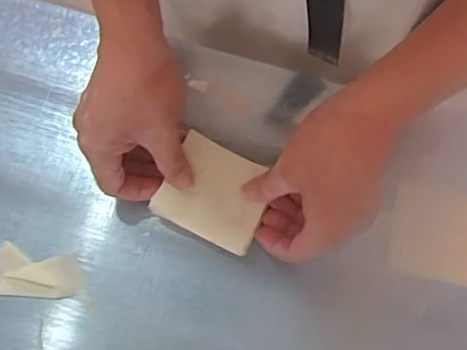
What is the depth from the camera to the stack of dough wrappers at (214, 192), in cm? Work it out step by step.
Edge pixels: (155, 192), (252, 242)
True size parallel to the image plane ≈ 9.4 cm
Apparent size = √((252 − 155)² + (242 − 192)²) = 109 px
Focal length ≈ 550 px
Depth = focal length × true size ÷ apparent size = 550 × 9.4 ÷ 109 = 47.4 cm
